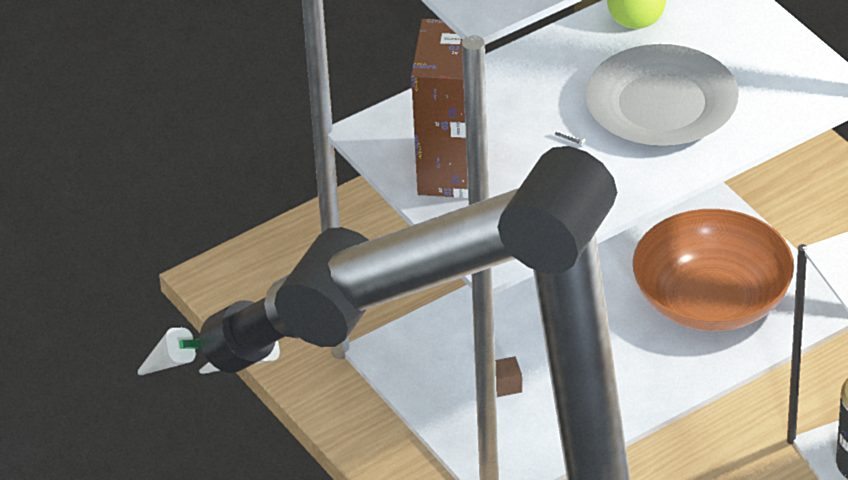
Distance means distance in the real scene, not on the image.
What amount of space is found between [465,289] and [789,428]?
1.351ft

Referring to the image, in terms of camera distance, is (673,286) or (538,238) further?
(673,286)

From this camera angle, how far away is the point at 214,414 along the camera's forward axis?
4646 mm

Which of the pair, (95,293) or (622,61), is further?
(95,293)

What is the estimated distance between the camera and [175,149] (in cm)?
505.5

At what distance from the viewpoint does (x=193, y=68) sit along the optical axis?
5.192 metres

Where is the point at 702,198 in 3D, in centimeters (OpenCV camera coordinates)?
(31.6, -4.7, 369.3)

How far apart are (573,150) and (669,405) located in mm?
728

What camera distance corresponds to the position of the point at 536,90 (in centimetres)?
335.5

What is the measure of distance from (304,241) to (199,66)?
1.556 metres

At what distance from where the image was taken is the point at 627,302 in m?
3.578

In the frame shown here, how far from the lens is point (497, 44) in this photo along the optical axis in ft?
17.078

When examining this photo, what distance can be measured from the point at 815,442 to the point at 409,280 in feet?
2.306

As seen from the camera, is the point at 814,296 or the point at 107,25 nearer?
the point at 814,296

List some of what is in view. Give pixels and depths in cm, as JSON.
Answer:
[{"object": "box", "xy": [439, 112], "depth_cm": 316.6}, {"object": "bowl", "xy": [713, 268], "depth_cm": 360.4}]

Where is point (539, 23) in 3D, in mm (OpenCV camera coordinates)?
(186, -348, 5239)

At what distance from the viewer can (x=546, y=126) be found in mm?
3315

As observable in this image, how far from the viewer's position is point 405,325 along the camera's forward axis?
3.566 meters
